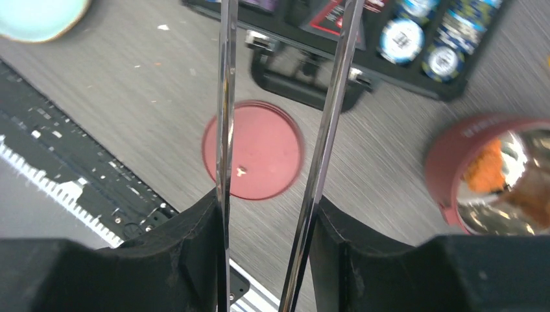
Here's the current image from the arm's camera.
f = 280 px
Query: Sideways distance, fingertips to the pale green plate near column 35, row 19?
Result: Left: 30.1 centimetres.
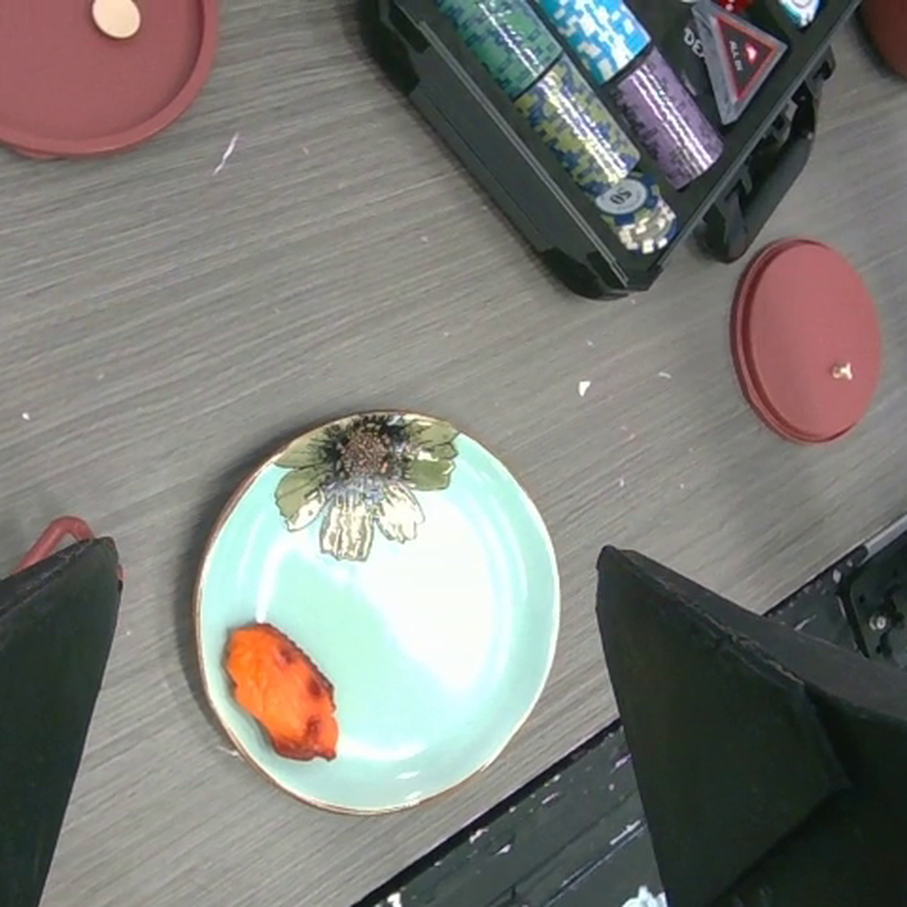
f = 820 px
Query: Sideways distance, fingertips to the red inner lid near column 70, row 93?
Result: Left: 13.1 centimetres.
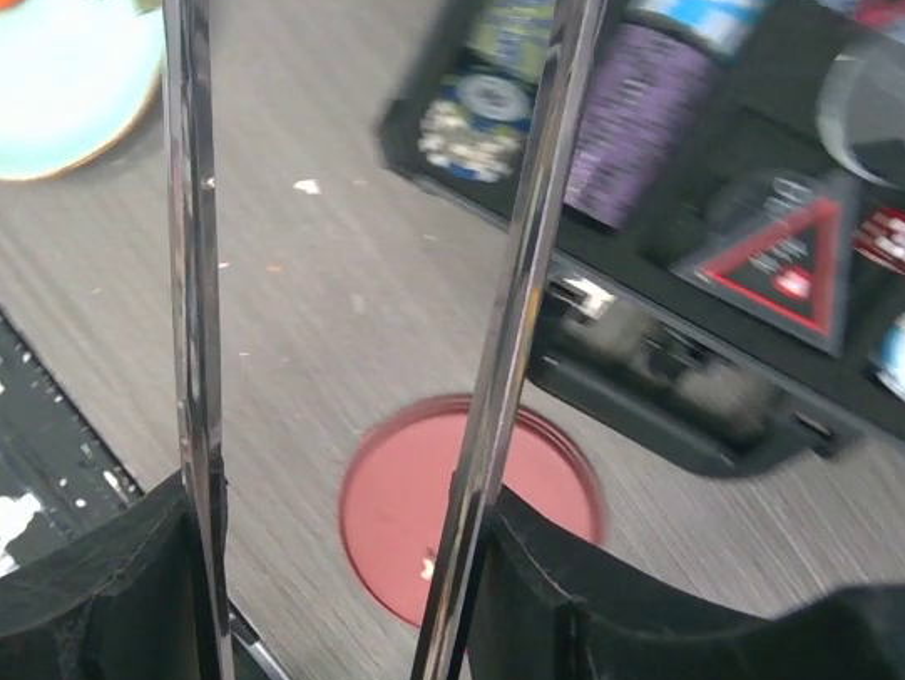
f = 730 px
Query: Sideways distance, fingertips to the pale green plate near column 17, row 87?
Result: Left: 17.3 centimetres.
